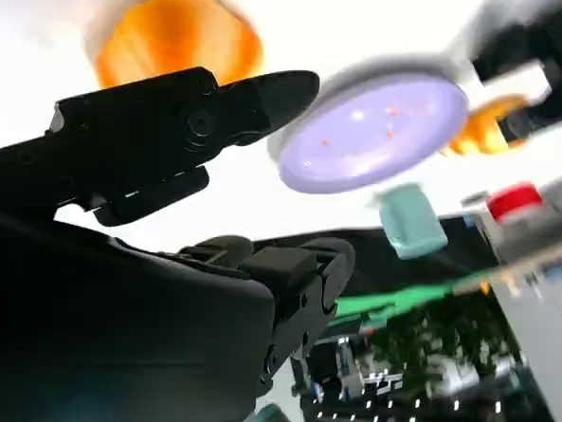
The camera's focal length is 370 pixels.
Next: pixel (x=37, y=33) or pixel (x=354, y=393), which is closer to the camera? pixel (x=37, y=33)
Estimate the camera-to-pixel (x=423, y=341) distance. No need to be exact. approx. 362 centimetres
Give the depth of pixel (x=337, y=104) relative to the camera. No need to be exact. approx. 29 centimetres
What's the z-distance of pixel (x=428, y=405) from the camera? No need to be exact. approx. 379 centimetres
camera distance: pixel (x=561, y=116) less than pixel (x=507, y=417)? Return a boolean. true
